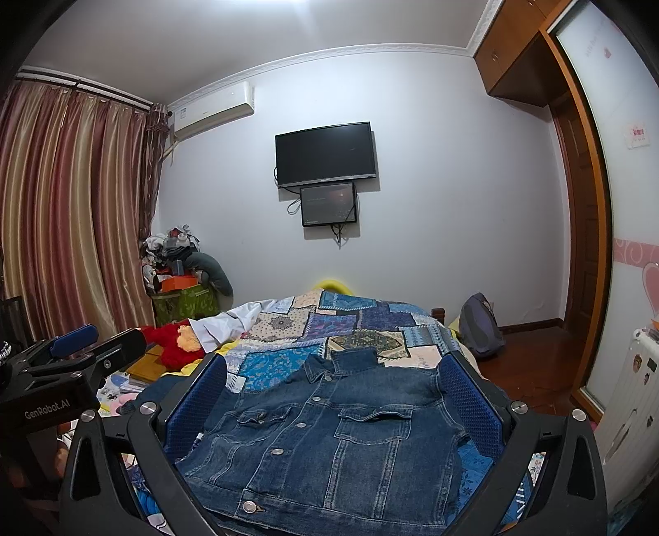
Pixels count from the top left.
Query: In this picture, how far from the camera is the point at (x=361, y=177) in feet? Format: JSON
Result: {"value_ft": 5.6}
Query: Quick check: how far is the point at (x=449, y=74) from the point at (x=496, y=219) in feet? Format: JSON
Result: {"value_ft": 4.3}
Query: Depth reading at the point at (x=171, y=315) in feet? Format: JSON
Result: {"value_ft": 5.6}
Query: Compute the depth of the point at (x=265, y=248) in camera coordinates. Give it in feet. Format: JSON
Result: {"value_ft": 6.5}
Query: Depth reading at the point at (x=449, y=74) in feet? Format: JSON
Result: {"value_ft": 4.8}
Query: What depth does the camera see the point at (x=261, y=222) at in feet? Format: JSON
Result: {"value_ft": 6.4}
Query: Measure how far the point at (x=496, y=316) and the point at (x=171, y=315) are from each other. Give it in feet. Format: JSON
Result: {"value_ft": 8.7}
